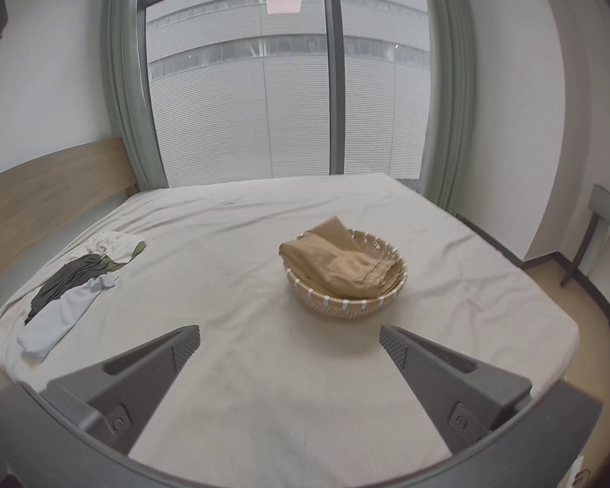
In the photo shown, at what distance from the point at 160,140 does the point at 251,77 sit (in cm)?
84.5

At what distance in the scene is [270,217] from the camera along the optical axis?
76.5 cm

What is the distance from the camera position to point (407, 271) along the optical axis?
36.4 centimetres

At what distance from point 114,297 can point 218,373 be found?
408 mm

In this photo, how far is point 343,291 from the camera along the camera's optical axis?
0.330 m

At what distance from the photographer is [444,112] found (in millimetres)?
1052

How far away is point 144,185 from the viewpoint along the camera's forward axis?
3.921ft

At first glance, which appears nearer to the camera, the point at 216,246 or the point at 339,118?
the point at 216,246

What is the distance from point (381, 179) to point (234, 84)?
1222mm

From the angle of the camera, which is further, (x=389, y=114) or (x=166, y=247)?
(x=389, y=114)

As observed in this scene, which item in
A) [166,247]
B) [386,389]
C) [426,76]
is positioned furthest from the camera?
[426,76]

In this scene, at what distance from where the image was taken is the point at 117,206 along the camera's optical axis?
1.047 m

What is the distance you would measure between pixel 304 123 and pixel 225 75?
0.670 metres

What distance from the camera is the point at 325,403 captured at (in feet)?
0.805

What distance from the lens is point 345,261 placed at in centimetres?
36.7

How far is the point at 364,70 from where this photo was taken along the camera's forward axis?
100.5cm

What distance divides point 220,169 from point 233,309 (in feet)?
4.187

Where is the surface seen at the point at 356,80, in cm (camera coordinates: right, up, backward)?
(37.1, 108.9, -104.5)

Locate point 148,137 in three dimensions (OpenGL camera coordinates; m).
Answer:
(-1.119, 0.763, -1.019)

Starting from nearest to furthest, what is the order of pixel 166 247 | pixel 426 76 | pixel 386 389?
pixel 386 389, pixel 166 247, pixel 426 76

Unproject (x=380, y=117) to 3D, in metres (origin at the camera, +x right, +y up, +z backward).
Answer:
(0.550, 0.884, -1.183)

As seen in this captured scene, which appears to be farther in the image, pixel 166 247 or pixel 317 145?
pixel 317 145

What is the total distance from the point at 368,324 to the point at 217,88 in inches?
62.63
